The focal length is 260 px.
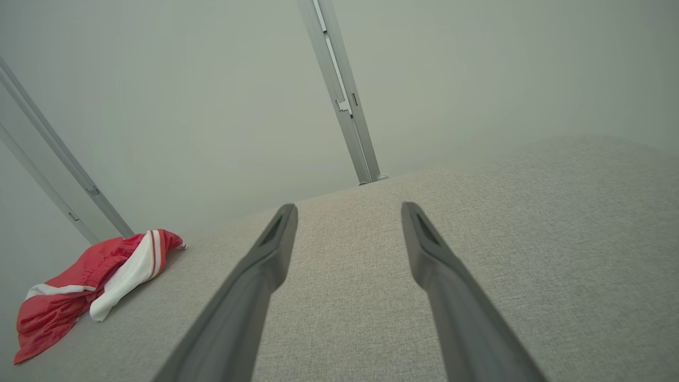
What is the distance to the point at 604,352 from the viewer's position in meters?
0.168

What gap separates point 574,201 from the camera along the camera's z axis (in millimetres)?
288

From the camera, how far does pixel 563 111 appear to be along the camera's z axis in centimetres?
60.7

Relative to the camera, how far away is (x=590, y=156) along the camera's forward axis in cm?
34.9

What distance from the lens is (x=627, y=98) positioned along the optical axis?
1.879 ft

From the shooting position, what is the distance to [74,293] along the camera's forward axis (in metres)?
0.398

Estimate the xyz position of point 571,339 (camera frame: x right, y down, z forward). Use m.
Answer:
(0.169, 0.108, 0.181)

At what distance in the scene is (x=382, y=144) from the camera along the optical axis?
2.299 ft

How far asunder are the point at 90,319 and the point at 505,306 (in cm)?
57.5

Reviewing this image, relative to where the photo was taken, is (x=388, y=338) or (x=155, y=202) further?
(x=155, y=202)

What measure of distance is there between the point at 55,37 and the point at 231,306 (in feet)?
3.473

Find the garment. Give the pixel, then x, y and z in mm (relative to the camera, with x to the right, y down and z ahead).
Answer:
(89, 281), at (-402, 148, 405)

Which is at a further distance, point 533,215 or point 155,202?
point 155,202

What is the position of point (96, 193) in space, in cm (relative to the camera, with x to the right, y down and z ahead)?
(-84.5, 1.1, 88.3)

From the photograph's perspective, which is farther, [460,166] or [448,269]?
[460,166]

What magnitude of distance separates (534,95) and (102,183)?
131.4cm

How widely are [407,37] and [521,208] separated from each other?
0.480m

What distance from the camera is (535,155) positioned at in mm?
395
